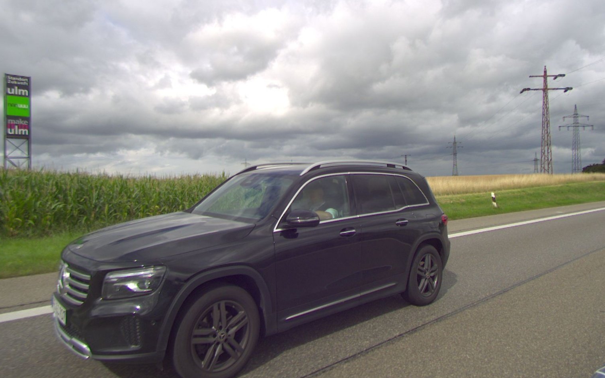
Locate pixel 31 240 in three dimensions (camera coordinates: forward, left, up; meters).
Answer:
(9.29, 6.46, -1.19)

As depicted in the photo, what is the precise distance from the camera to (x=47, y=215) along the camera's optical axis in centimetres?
1040

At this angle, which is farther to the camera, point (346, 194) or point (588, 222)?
point (588, 222)

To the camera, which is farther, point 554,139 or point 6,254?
point 554,139

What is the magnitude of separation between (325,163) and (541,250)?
563 cm

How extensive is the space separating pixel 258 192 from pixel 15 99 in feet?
282

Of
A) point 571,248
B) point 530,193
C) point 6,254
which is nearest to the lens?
point 6,254

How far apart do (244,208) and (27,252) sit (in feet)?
17.1

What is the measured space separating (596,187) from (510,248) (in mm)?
41130

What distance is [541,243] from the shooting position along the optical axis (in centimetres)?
925

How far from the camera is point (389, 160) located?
4.72 m

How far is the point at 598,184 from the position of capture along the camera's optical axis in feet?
139

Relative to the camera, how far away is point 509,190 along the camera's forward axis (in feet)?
95.8

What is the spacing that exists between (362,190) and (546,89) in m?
59.5

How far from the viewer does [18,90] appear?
235 feet

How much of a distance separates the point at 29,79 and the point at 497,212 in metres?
84.0

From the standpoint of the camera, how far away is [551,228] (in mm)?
11909

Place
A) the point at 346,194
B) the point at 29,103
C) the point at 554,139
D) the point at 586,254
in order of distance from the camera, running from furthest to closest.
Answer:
the point at 29,103 → the point at 554,139 → the point at 586,254 → the point at 346,194

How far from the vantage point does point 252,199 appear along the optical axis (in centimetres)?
489

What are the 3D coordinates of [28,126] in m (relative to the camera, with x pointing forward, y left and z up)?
(72.75, 51.56, 11.41)

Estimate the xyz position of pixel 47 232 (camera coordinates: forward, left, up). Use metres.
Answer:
(10.31, 6.74, -1.12)

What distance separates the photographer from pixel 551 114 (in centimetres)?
5300

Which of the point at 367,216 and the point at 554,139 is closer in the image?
the point at 367,216
